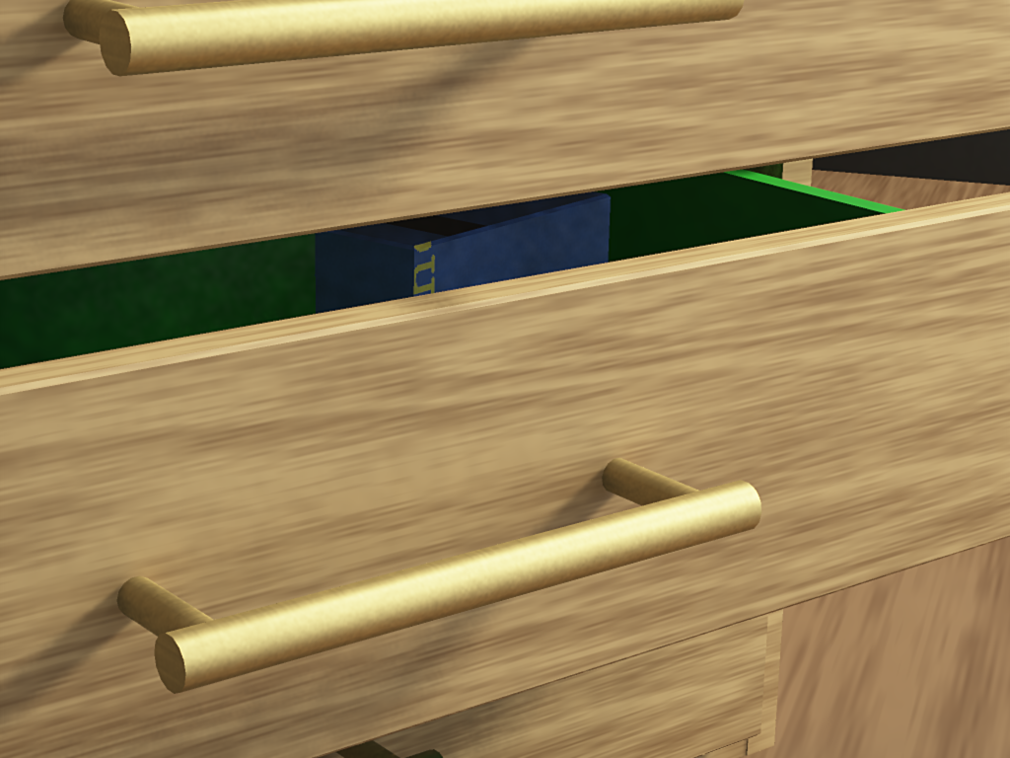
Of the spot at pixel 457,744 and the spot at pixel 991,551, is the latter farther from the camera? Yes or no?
yes
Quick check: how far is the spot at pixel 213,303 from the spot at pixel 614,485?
21.3 cm
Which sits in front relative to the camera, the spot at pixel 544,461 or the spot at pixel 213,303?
the spot at pixel 544,461
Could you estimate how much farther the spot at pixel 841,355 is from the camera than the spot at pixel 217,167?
10.5 cm
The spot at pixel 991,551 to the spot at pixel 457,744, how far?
35.4 cm
